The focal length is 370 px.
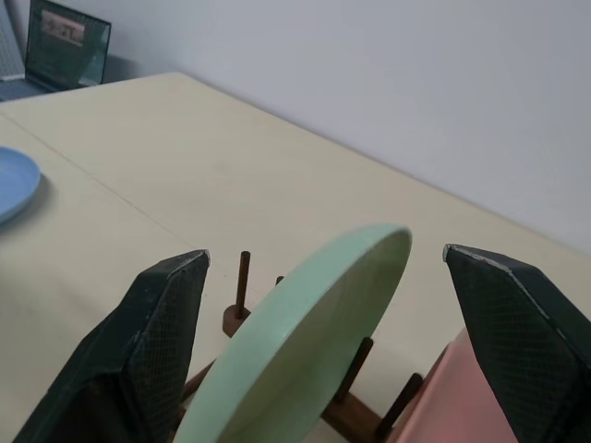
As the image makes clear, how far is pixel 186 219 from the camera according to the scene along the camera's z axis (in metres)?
0.426

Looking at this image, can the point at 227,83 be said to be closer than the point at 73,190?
No

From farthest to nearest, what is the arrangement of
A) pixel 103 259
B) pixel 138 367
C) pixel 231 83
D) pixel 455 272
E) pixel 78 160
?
pixel 231 83, pixel 78 160, pixel 103 259, pixel 455 272, pixel 138 367

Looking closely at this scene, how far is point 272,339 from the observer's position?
0.104 m

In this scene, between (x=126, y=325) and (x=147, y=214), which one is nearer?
(x=126, y=325)

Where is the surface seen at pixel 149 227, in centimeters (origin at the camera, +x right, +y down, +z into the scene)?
(-15.9, 0.7, 40.8)

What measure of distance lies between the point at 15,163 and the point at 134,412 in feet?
1.667

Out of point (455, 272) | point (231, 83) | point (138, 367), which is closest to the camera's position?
point (138, 367)

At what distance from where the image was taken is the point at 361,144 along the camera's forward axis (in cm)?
64.0

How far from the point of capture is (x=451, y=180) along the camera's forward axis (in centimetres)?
58.7

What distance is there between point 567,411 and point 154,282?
7.7cm

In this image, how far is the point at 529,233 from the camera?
0.528m

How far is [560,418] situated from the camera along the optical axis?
0.061m

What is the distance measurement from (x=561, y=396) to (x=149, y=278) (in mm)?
78

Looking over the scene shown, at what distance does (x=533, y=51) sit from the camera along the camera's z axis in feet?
1.487

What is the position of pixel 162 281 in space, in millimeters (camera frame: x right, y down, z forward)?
(-26, 12, 74)

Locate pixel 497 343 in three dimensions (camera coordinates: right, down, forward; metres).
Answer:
(0.044, 0.026, 0.077)

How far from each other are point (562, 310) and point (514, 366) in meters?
0.015

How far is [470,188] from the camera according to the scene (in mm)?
576

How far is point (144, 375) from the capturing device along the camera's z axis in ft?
0.203

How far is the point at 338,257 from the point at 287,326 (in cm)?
3.3

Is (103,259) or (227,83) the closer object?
(103,259)

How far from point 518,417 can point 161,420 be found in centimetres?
6.9
